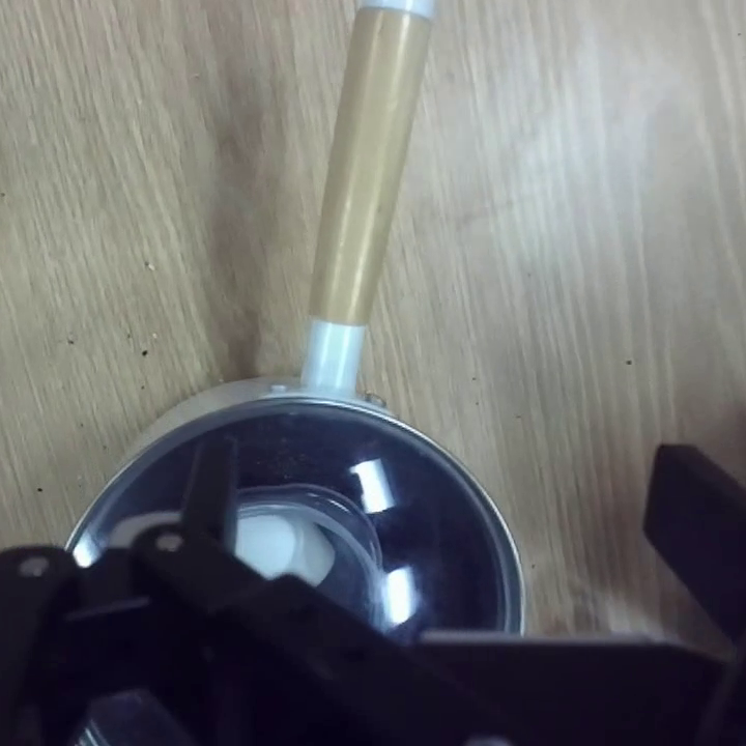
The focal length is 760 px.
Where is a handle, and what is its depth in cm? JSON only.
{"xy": [369, 171], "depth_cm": 24.8}
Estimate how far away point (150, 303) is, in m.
0.330
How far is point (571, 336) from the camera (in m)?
0.353
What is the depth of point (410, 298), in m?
0.342
